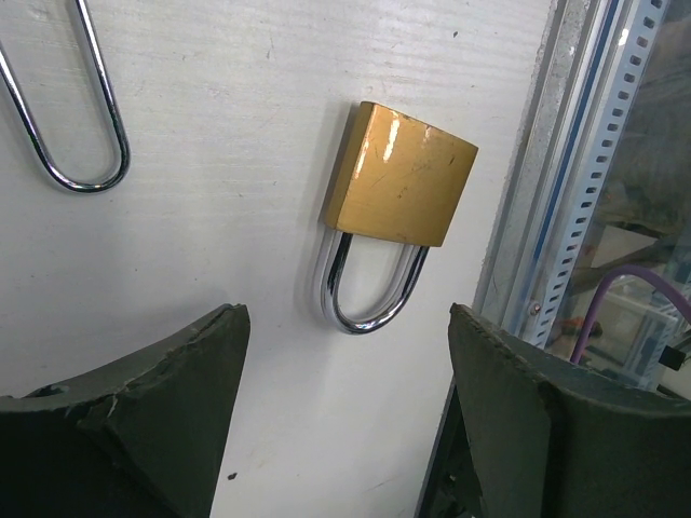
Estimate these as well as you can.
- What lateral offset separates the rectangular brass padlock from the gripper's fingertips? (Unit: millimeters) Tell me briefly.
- 23 millimeters to the right.
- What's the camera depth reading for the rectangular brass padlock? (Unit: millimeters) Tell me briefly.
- Estimated at 171 millimeters.
